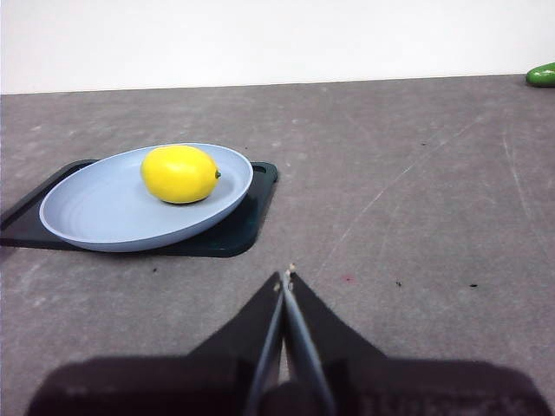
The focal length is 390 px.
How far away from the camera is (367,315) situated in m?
0.28

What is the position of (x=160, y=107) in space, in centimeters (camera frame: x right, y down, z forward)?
(-21.9, -17.5, 69.4)

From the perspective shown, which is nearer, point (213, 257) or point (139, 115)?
point (213, 257)

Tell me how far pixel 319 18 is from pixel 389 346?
0.61 metres

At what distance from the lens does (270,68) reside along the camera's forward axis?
75.1 cm

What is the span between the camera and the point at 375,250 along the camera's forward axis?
1.084 ft

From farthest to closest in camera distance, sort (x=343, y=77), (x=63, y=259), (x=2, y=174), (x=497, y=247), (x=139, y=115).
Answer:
(x=343, y=77) > (x=139, y=115) > (x=2, y=174) > (x=63, y=259) > (x=497, y=247)

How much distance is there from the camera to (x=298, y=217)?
1.246ft

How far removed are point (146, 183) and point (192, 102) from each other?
0.37 meters

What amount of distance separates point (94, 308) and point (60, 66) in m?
0.69

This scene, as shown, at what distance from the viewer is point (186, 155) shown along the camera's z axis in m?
0.37

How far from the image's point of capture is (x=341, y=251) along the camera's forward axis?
33.3cm

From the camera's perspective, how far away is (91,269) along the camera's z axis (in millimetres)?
338

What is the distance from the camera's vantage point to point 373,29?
692 millimetres

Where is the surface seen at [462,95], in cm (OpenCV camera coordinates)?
(28.6, -17.9, 63.1)

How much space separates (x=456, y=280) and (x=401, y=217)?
86 mm

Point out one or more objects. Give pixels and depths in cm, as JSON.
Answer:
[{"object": "light blue plate", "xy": [95, 217], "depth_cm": 38.3}, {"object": "black tray", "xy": [243, 227], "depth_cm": 36.1}, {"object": "yellow lemon", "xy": [179, 173], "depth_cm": 36.0}]

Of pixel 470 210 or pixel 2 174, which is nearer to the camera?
pixel 470 210
